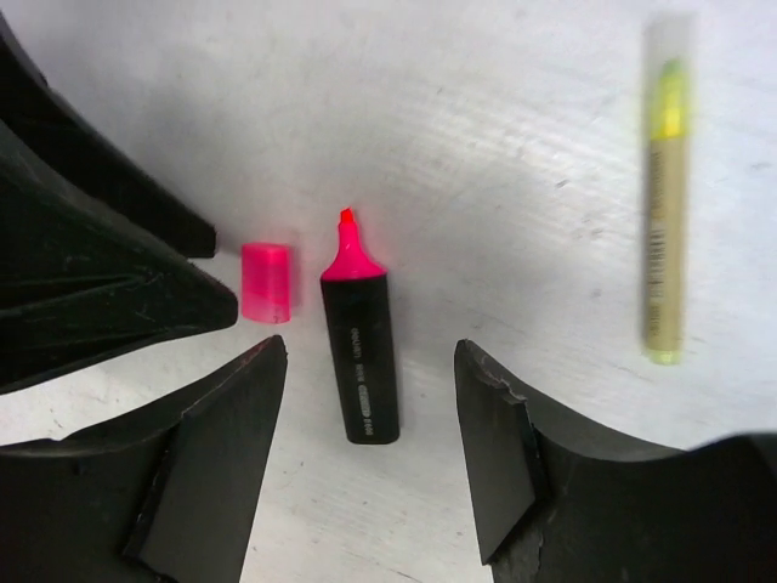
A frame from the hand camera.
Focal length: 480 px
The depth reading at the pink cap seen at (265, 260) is 193 millimeters.
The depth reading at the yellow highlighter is 165 millimeters.
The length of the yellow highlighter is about 108 millimeters.
